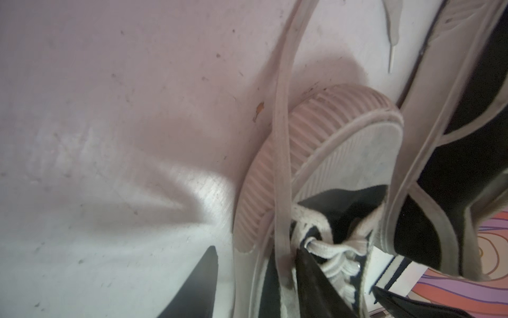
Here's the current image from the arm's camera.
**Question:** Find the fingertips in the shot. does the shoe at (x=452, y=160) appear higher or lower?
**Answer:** In the shot, the shoe at (x=452, y=160) appears higher than the fingertips.

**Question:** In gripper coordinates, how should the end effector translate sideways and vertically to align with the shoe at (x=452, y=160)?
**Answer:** It's 127 millimeters to the right and 35 millimeters up in the gripper's frame.

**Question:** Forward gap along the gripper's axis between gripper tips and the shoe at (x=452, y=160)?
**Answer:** 38 millimeters or so.

